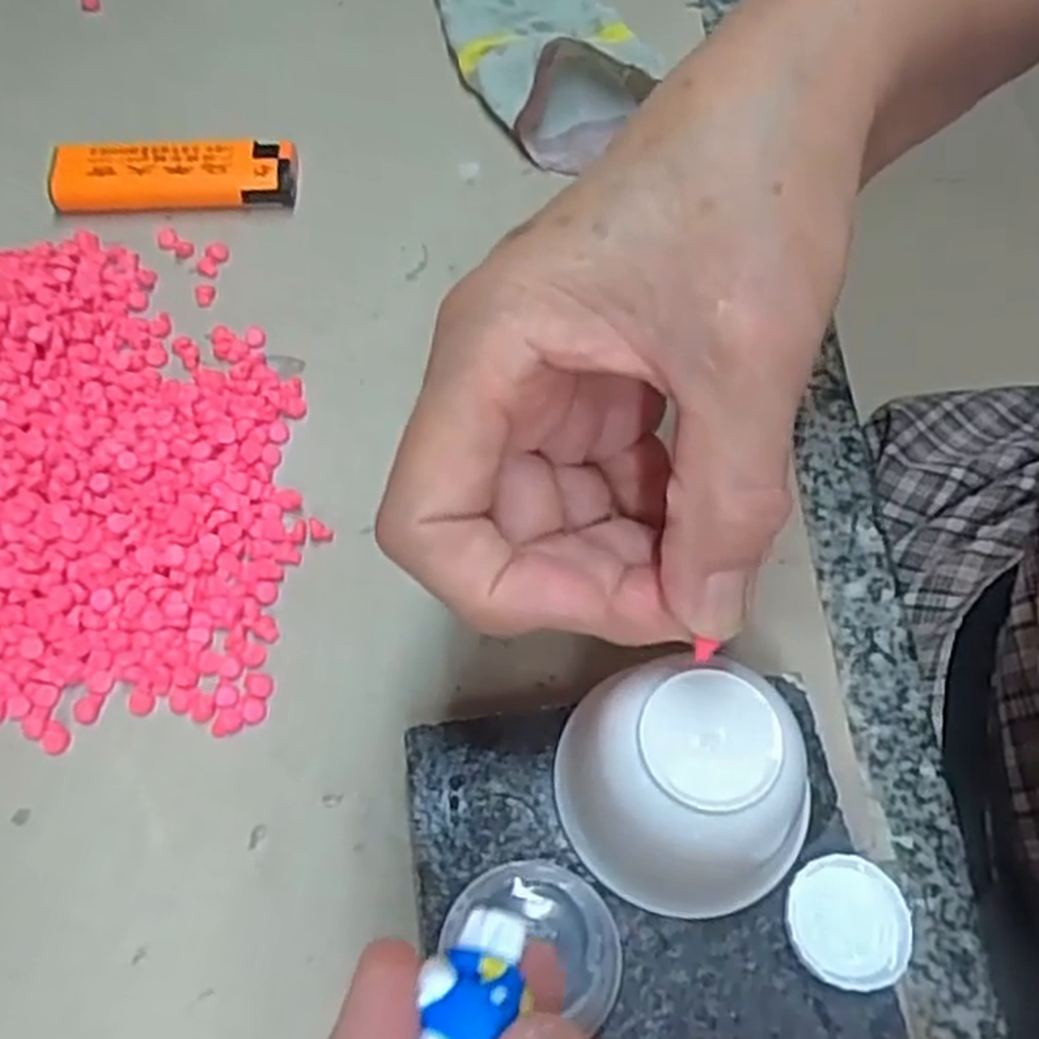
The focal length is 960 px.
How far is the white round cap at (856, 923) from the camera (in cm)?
21.0
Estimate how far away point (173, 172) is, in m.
0.324
